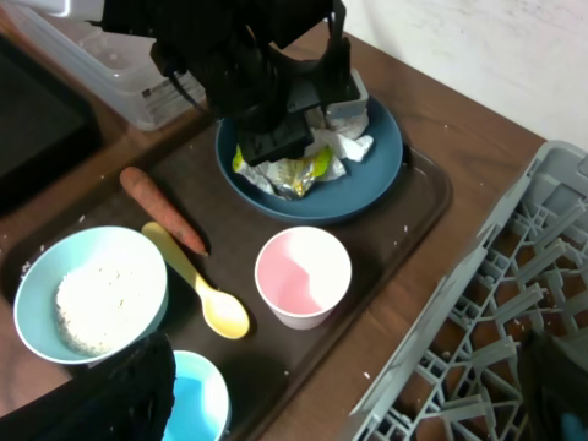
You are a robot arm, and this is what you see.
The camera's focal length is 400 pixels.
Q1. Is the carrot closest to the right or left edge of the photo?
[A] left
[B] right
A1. [A]

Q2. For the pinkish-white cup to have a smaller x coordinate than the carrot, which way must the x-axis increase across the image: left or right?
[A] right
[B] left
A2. [B]

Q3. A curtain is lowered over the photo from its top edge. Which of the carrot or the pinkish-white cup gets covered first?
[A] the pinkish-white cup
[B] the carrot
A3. [B]

